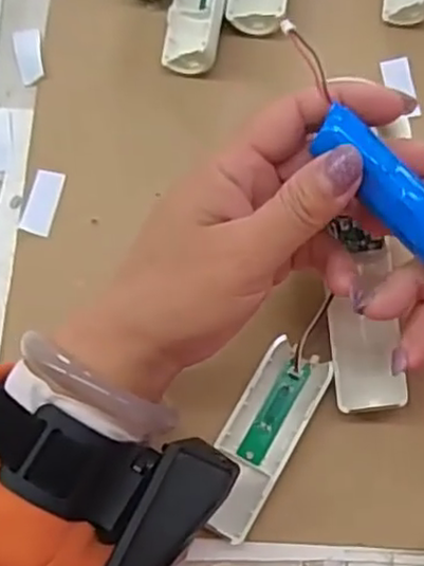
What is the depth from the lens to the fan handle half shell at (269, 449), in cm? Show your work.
Edge pixels: (314, 357), (215, 535)
Real span across the line of sight: about 9.8 cm
Span in pixels = sqrt((314 - 215)^2 + (535 - 357)^2) = 204 px
Focal length: about 710 px
Depth = focal length * real span / span in pixels = 710 * 9.8 / 204 = 34.1 cm
